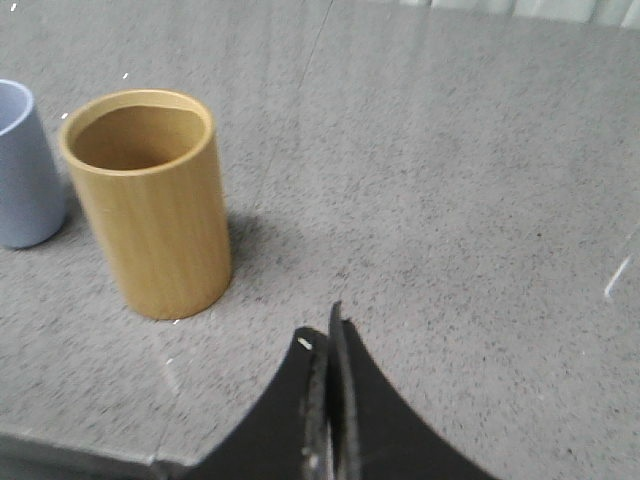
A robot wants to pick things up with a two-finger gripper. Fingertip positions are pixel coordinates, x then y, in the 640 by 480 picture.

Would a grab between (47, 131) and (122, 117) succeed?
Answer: No

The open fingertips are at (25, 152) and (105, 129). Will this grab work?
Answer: No

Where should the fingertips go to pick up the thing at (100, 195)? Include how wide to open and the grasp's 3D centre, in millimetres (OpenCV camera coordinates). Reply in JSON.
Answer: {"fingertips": [[68, 186], [223, 152]], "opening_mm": 90, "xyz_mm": [-99, -36, 294]}

